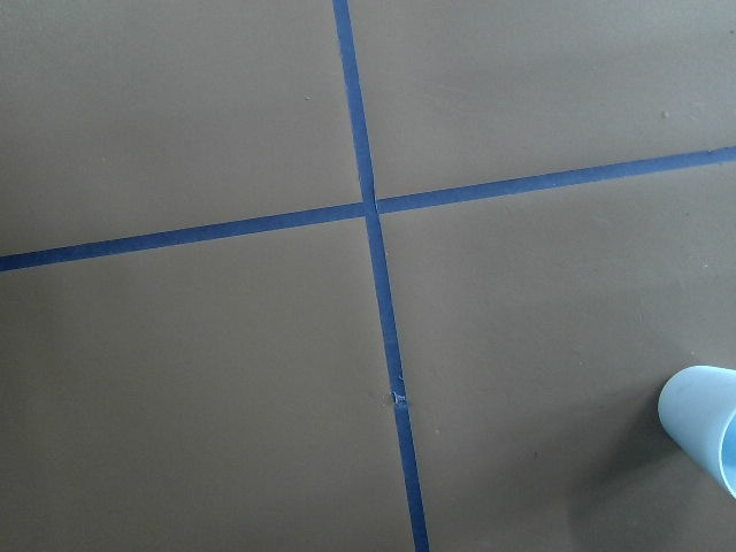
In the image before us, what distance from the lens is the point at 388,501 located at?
14.55 inches

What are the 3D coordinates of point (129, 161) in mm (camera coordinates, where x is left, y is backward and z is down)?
(161, -359, -79)

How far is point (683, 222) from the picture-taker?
364 mm

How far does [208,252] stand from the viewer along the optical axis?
362 millimetres

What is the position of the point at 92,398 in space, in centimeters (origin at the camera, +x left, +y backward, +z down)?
(18.8, -36.5, 8.2)

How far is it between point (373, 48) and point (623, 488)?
34.7 centimetres

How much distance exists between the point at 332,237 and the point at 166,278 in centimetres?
11.6

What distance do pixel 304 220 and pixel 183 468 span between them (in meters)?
0.189

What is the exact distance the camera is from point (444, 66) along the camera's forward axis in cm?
35.8

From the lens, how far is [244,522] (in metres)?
0.369

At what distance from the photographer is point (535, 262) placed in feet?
1.194

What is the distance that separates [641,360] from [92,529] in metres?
0.395

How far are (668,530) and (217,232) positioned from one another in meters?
0.375

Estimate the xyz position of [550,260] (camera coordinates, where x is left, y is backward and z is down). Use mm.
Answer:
(-124, -364, -13)

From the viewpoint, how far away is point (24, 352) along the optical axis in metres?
0.363

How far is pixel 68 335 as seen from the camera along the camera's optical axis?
1.192ft

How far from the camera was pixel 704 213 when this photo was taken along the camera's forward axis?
364 mm

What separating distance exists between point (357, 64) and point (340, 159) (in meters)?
0.064
